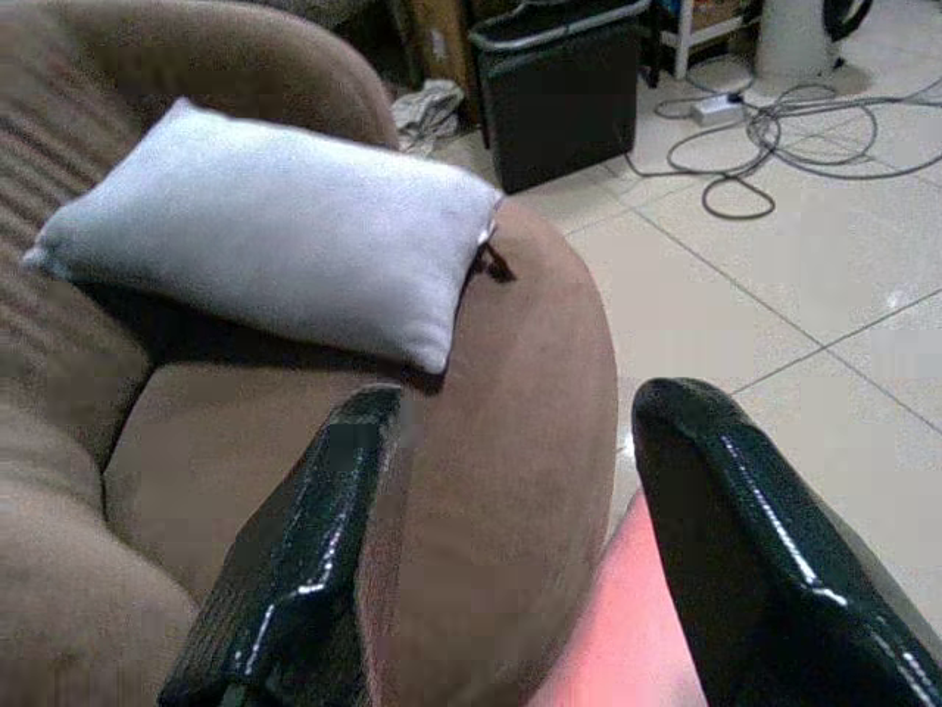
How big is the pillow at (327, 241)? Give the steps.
Actual span ≈ 38.2 cm
Endpoints: (98, 184), (465, 276)
Span in the image = sqrt((465 - 98)^2 + (276 - 184)^2) = 378 px
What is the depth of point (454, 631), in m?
0.45
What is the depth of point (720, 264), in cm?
120.9
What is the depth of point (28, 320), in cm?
56.6
